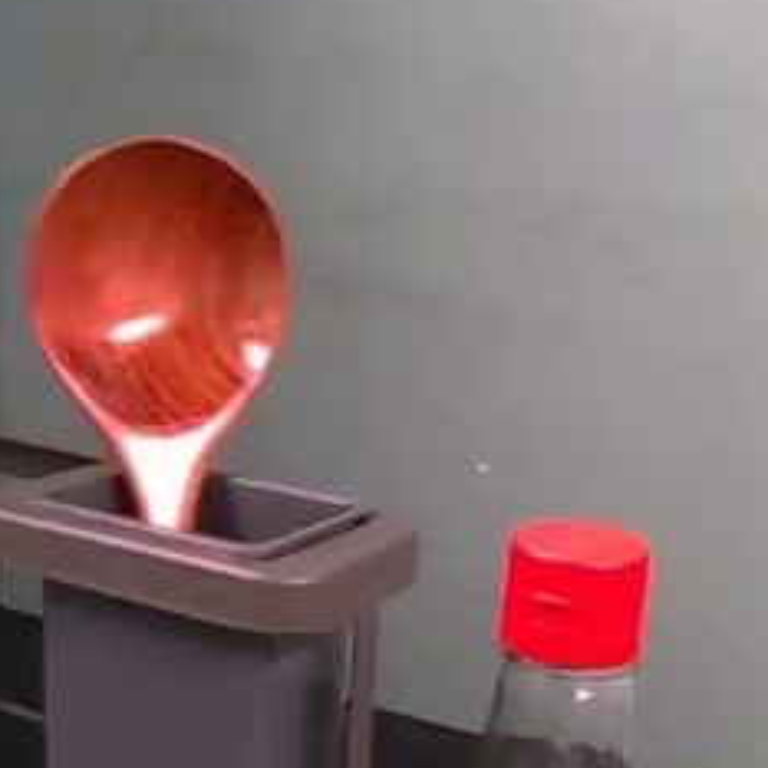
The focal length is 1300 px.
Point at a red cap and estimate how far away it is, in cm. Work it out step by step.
Pixel: (578, 575)
Edges: (507, 586), (644, 603)
Size in pixels = √((644 − 507)² + (603 − 586)²) = 138 px
Physical size ≈ 2.7 cm
Depth = focal length × physical size / size in pixels = 1300 × 2.7 / 138 = 25.4 cm
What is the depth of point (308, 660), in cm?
27.8
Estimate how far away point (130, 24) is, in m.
0.892
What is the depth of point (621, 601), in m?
0.250
